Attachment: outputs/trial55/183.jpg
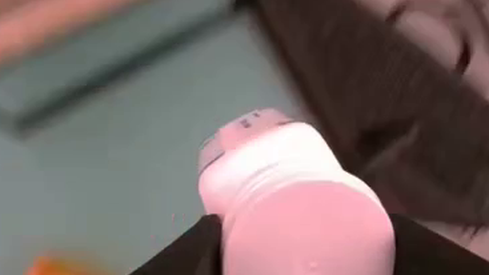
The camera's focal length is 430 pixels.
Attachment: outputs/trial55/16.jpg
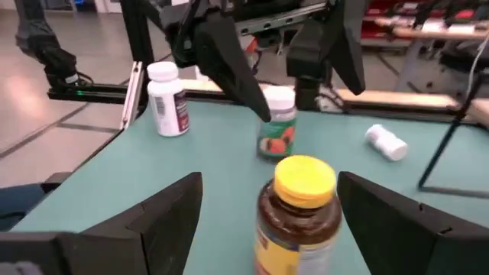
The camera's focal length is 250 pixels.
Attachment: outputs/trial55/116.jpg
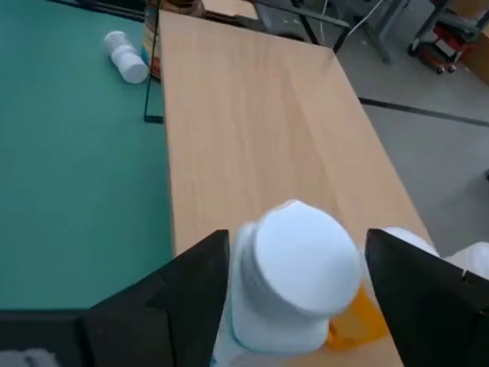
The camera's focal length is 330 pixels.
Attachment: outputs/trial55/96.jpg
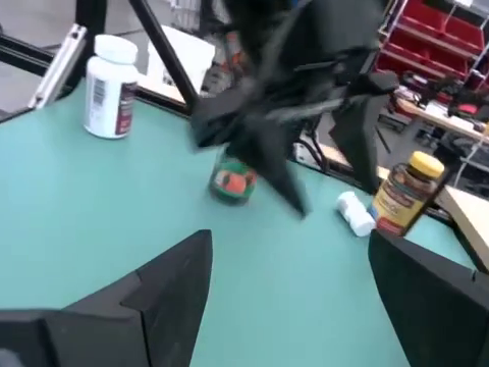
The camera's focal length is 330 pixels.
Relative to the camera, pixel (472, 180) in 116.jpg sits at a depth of 215.4 centimetres.
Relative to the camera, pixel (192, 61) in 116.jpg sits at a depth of 28.4 centimetres.
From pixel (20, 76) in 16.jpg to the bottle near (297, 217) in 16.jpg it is 420.7 centimetres.
